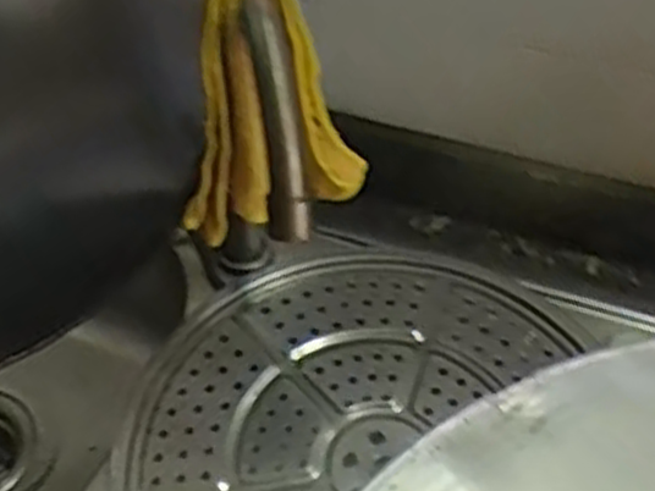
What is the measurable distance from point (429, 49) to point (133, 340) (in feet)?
1.153

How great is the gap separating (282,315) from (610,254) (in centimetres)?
24.8

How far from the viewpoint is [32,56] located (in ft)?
3.123

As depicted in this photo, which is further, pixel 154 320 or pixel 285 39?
pixel 154 320

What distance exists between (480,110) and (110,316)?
14.62 inches

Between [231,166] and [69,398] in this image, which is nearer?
[231,166]

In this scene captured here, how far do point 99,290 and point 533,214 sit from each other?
0.350 m

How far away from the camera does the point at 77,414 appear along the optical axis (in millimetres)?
793

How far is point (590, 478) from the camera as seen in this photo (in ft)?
1.426

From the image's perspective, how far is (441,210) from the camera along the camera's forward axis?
0.735 metres

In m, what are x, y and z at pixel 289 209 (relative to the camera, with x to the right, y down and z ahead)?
(-0.017, -0.016, 0.424)

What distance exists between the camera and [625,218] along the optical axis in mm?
705

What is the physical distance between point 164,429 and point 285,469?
0.082 meters

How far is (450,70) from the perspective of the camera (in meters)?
0.836

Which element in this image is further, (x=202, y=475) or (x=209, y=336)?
(x=209, y=336)

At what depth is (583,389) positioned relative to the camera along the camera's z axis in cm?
46.1

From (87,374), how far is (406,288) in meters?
0.296

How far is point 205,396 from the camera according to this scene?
2.045 feet

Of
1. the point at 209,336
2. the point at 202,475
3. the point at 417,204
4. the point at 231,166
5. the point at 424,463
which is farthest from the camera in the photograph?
the point at 417,204

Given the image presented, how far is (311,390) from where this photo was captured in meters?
0.627

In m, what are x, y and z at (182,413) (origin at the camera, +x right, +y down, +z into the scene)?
(-0.093, 0.108, 0.612)

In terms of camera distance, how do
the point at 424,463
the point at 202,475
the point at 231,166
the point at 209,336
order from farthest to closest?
the point at 209,336 → the point at 202,475 → the point at 231,166 → the point at 424,463

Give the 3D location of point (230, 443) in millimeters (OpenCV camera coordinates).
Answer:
(-61, 125, 600)
